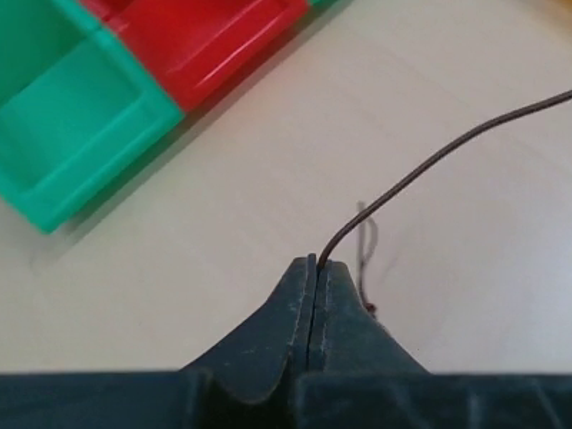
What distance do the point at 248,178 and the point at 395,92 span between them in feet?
0.39

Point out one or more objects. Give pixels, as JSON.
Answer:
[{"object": "dark brown wire", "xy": [496, 122]}]

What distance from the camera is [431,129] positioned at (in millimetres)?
359

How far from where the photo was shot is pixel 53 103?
1.560ft

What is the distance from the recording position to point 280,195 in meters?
0.37

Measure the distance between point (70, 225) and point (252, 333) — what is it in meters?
0.35

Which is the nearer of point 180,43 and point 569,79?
point 569,79

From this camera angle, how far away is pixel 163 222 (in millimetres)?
392

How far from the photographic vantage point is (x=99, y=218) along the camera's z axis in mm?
411

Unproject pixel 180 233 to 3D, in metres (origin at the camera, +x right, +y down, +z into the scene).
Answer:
(-0.069, 0.013, 0.383)

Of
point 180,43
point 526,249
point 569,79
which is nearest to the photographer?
point 526,249

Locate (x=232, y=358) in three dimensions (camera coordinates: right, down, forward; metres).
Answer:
(-0.008, 0.021, 0.084)

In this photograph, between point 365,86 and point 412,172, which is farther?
point 365,86

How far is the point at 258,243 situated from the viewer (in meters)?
0.36

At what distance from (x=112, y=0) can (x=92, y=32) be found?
0.13 meters

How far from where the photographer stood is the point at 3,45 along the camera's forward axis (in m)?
0.46

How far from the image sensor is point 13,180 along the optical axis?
0.38 metres

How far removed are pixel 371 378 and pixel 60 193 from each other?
37.9 cm
